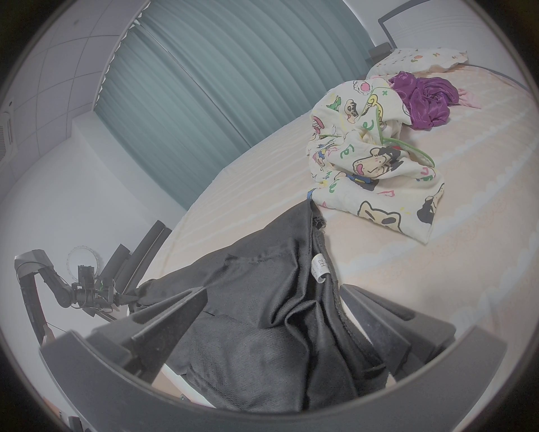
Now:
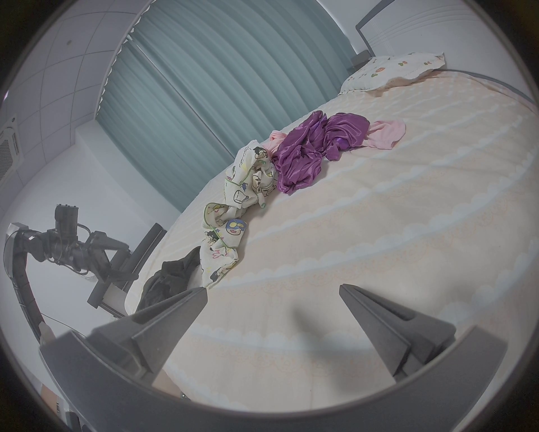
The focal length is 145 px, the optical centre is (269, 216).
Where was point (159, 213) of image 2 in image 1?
[160, 210]
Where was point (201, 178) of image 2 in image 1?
[209, 170]
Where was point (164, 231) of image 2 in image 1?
[168, 229]
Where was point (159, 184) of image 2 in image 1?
[162, 179]
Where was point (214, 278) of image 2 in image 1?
[431, 220]
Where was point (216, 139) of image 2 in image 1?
[229, 126]
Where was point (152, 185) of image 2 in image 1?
[153, 180]
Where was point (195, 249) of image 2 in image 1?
[306, 202]
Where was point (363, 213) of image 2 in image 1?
out of view
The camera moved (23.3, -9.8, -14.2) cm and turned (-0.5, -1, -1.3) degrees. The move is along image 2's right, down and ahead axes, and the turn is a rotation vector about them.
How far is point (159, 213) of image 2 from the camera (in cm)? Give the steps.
In image 1: (160, 210)
Lens distortion: too large to triangulate
Depth ≈ 215.5 cm
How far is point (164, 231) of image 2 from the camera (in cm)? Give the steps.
In image 1: (168, 229)
Lens distortion: too large to triangulate
Depth ≈ 214.5 cm
